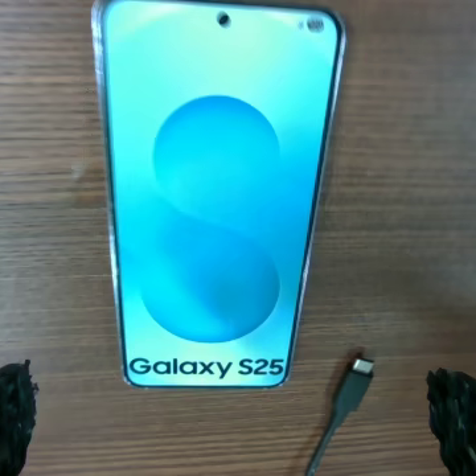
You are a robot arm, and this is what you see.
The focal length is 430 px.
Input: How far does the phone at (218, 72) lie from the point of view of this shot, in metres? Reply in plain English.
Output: About 0.128 m from the camera.
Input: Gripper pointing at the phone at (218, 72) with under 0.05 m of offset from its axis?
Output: No.
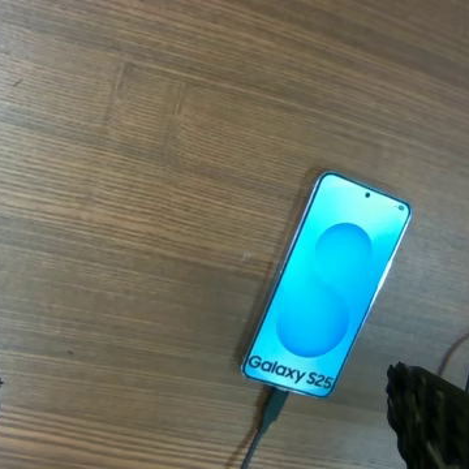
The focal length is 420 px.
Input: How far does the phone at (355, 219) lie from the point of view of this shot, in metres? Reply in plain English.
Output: About 0.273 m from the camera.
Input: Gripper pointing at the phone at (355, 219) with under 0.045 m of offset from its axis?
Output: No.
